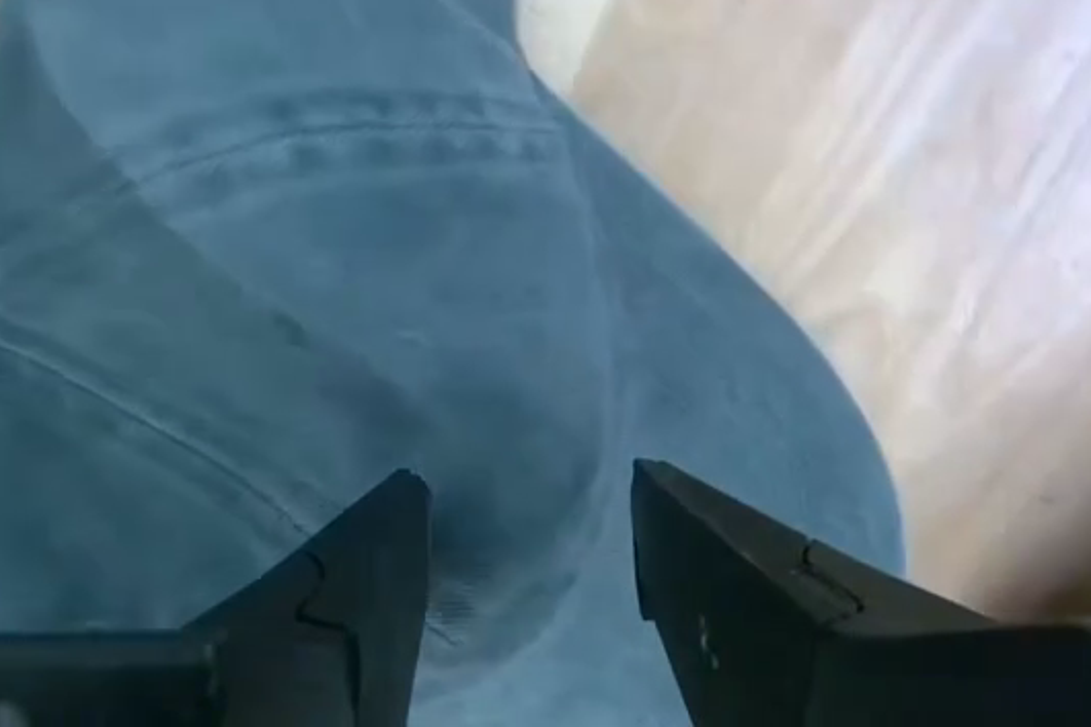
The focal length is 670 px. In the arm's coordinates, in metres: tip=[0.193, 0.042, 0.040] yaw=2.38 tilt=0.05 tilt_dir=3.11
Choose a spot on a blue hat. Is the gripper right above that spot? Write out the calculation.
Blue hat: at (290, 268)
Going straight down, the gripper lands at: (508, 411)
Error right in the picture ≈ -0.043 m
Error up in the picture ≈ 0.029 m
Picture right, in the arm's axes = (cos(yaw), sin(yaw)) = (cos(2.38), sin(2.38)) = (-0.724, 0.690)
Picture up, in the arm's axes = (-sin(yaw), cos(yaw)) = (-0.690, -0.724)
Move = error right · picture right + error up · picture up = -0.043 · (-0.724, 0.690) + 0.029 · (-0.690, -0.724) = (0.011, -0.051) m
Target = tip + move = (0.193, 0.042) + (0.011, -0.051) = (0.204, -0.009) m
Distance to move = √(0.011² + (-0.051)²) = 0.052 m
Lined up (within 0.02 m)? 0.052 ≥ 0.02, so no
